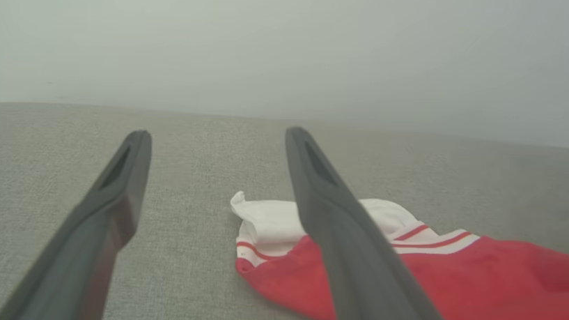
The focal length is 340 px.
- what depth is pixel <4, 12> at
Tell me briefly.
- I'd say 491 millimetres.
- What distance separates pixel <222, 24> from the camera? Tell me briefly.
- It's about 555 millimetres away.
- Is pixel <92, 8> farther from the camera than pixel <155, 282>, or is it the other way around? Tell me briefly.
- Pixel <92, 8> is farther.
- Give me the depth of pixel <0, 17>. Tell me briefly.
- Roughly 495 millimetres from the viewpoint.
